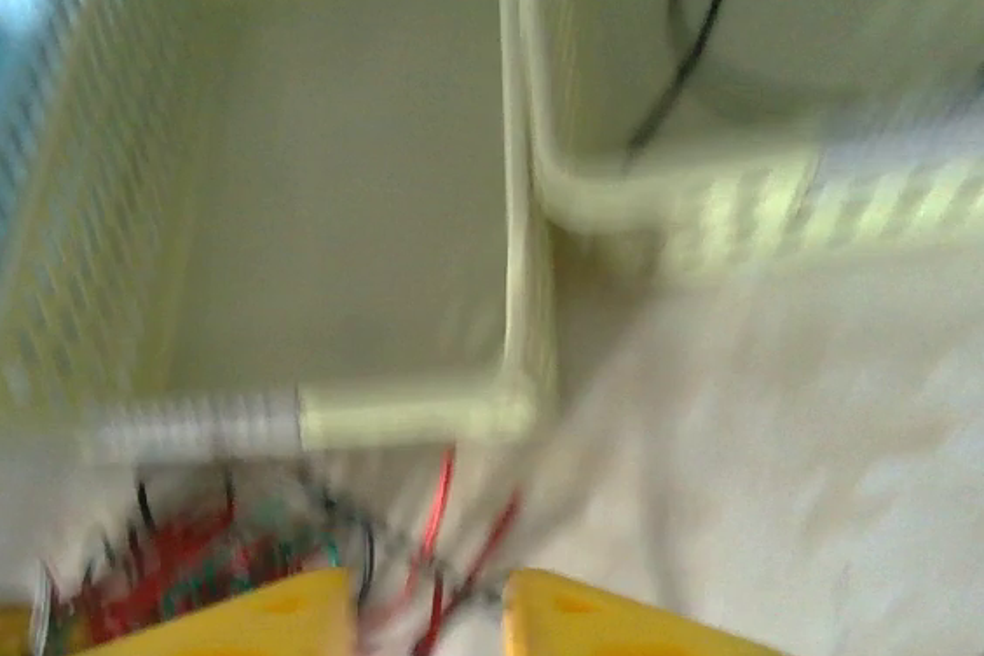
- the yellow basket at (x=280, y=248) forward distance from tips along the gripper's pointing direction (mm): 242
- the yellow basket at (x=280, y=248) sideways correction (mm): left: 68
